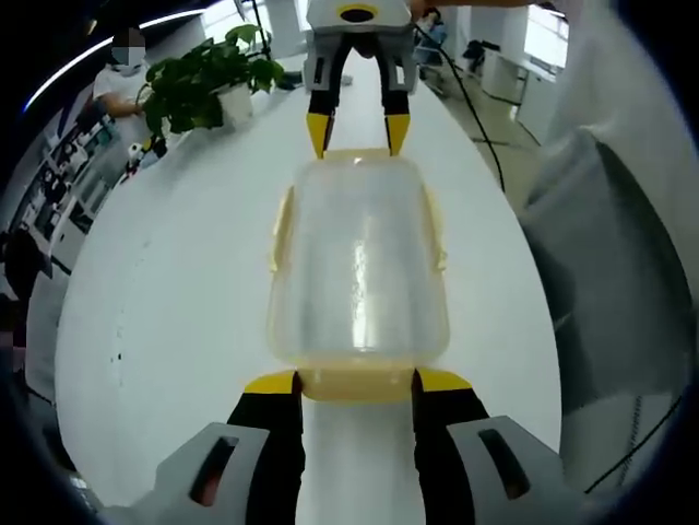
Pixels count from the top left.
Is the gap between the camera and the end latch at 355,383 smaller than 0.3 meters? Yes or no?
Yes
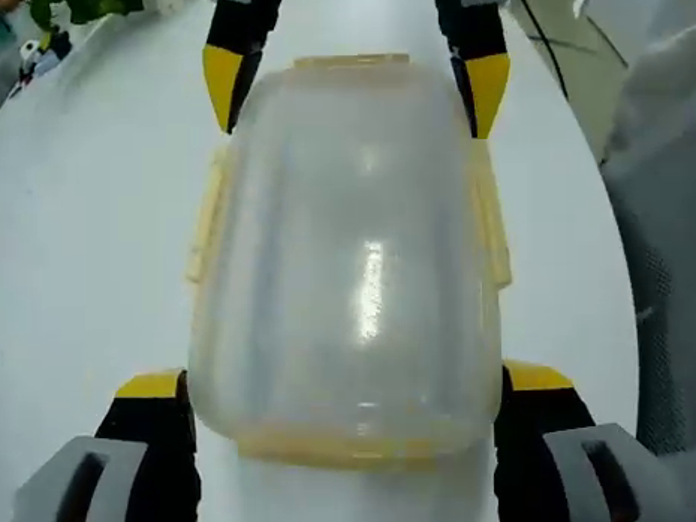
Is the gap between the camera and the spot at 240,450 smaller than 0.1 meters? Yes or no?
No
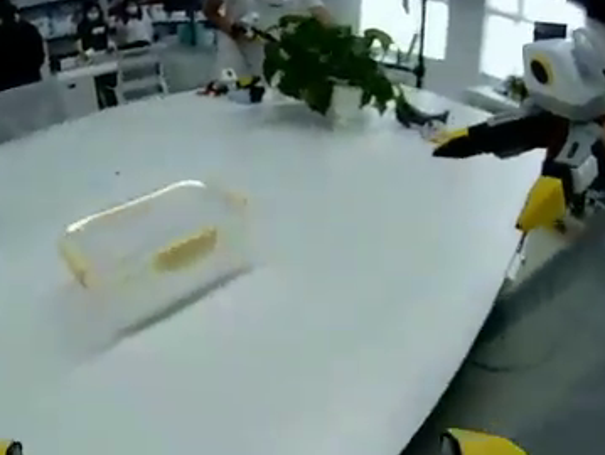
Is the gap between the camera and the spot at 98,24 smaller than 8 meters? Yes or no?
Yes
